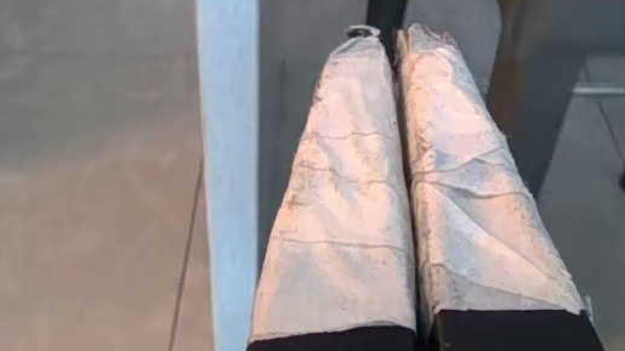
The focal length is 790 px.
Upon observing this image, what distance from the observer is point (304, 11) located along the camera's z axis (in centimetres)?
141.5

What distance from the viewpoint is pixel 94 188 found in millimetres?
1083

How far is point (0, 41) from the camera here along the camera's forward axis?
51.28 inches

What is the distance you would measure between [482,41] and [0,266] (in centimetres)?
87.4

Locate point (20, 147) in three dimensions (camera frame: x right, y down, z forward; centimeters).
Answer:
(-41.9, -4.1, 113.0)

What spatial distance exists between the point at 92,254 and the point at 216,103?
51.9 cm

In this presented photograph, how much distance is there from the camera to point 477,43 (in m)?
1.385

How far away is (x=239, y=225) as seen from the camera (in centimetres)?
65.5

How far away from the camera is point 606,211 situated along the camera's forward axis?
1105mm

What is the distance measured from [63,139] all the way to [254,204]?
0.602 m

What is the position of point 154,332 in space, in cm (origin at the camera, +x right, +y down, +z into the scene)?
(-18.3, 18.0, 93.3)

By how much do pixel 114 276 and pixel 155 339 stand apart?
0.354 feet

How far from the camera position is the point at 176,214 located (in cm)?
106.0

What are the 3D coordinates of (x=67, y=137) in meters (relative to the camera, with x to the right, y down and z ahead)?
(-0.357, -0.056, 1.148)

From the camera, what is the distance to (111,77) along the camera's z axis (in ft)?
4.113

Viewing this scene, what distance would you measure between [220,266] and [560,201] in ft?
1.986

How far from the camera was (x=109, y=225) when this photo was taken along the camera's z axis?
104.0cm
